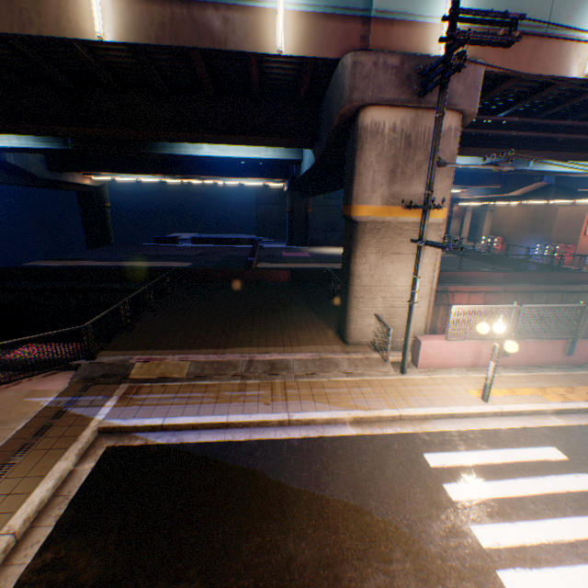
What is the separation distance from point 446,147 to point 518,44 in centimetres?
399

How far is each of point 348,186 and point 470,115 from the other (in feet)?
13.8

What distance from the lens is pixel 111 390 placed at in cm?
810

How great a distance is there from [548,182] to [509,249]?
1381cm

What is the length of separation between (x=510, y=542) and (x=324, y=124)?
40.9 ft

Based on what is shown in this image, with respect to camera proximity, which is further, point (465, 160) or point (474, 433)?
point (465, 160)

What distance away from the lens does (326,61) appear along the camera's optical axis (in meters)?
9.00

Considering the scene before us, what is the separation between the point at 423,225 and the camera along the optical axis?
803 cm

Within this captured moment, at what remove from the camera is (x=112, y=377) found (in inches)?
338

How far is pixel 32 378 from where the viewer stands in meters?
8.55

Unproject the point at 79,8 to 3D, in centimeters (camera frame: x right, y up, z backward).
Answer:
(-587, 780, -804)

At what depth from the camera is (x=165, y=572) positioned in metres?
4.26

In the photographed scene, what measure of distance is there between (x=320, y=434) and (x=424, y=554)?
9.44 feet

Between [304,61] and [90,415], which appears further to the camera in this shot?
[304,61]

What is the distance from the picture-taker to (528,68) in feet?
31.1

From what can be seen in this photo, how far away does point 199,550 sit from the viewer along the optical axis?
14.9ft

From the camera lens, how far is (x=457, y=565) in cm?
445

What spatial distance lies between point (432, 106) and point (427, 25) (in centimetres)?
254

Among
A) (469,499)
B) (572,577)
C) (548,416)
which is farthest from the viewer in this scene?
(548,416)

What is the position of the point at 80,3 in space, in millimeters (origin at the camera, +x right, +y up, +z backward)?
(-5818, 7920, -8008)

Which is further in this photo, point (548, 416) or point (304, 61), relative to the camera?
point (304, 61)

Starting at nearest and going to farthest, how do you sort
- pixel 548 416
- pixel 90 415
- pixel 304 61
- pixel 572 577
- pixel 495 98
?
pixel 572 577, pixel 90 415, pixel 548 416, pixel 304 61, pixel 495 98

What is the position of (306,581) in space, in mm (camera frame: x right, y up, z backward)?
(178, -4112, -4211)
